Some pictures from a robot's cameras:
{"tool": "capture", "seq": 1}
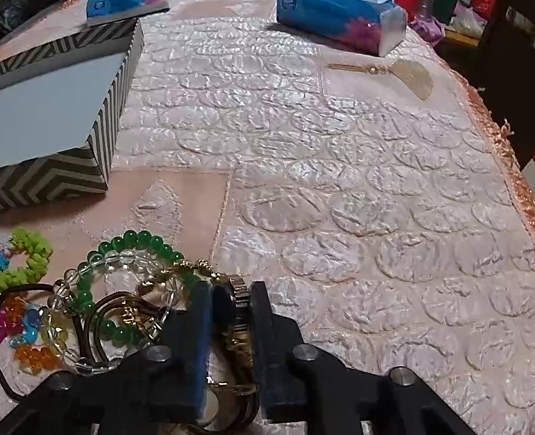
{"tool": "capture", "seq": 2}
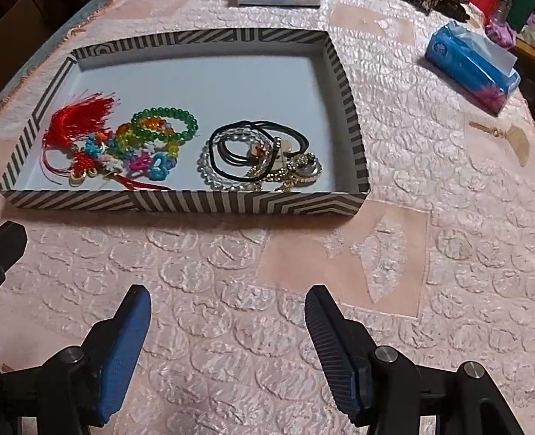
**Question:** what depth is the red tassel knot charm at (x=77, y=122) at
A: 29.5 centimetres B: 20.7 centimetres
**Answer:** A

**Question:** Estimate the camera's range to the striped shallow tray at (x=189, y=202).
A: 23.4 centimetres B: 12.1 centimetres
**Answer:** A

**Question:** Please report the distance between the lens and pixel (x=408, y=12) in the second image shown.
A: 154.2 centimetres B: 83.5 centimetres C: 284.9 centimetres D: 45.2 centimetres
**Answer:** D

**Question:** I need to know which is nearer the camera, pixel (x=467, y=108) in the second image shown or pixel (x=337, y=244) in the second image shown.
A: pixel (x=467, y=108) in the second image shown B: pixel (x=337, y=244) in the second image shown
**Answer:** B

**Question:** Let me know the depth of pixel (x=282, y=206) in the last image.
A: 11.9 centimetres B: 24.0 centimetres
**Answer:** B

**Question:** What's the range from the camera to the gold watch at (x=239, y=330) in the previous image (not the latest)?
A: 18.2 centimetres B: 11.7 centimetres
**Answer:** B

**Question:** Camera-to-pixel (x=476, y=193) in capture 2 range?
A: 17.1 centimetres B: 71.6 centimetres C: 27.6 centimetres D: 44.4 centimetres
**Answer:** C

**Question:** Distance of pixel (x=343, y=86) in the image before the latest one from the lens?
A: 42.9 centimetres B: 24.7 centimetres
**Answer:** B

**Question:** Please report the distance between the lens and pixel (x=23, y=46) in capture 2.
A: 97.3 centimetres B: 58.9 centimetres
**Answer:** B

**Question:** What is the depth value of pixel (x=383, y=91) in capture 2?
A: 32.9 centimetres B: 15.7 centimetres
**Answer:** A

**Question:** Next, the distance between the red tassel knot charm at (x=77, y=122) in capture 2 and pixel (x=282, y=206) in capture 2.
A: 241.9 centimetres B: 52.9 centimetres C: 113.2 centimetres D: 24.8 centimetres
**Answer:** D

